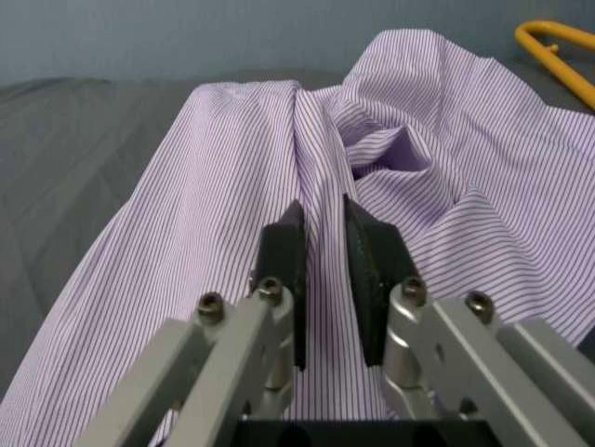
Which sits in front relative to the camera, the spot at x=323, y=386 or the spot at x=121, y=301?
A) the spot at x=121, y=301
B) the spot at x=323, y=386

B) the spot at x=323, y=386

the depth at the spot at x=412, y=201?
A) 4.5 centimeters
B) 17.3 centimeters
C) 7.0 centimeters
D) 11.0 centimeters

B) 17.3 centimeters

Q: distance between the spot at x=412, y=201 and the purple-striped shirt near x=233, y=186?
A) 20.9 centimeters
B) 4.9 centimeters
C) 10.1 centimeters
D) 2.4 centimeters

C) 10.1 centimeters

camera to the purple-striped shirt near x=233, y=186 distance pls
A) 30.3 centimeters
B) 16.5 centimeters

B) 16.5 centimeters

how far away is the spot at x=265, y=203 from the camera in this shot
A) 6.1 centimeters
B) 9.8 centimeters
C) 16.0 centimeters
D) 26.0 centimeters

C) 16.0 centimeters

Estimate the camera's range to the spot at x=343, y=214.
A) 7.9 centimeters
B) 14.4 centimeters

B) 14.4 centimeters

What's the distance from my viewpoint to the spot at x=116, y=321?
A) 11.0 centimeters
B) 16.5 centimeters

B) 16.5 centimeters

